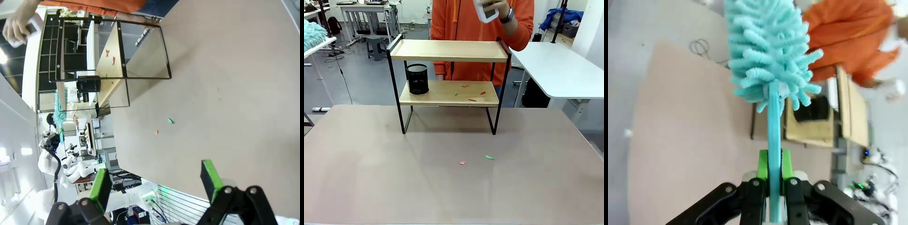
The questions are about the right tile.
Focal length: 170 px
- does the camera sit more than 30cm from the teal fluffy duster located at (767, 46)
- no
- Compute the depth of the spot at (713, 203) in camera coordinates. Give it in cm.
- 8.6cm
- How far is the shelf located at (850, 112) from where the picture was taken? Give it in cm.
- 44.0cm
- What's the range from the camera to the spot at (622, 46)? Give it in cm.
- 90.6cm
- Please determine how far apart the shelf located at (850, 112) and the teal fluffy duster located at (767, 46) are. Give it in cm.
- 40.5cm
